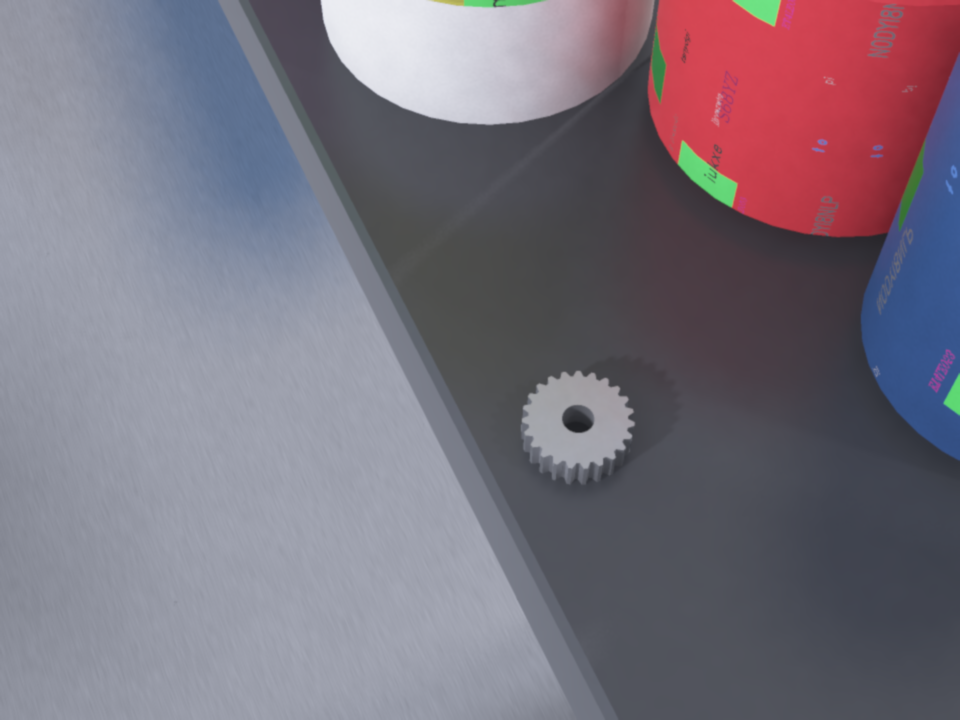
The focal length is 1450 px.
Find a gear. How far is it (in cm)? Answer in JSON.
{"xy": [572, 446], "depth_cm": 30.6}
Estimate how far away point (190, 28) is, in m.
1.30
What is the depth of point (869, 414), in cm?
31.8
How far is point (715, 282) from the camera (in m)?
0.34
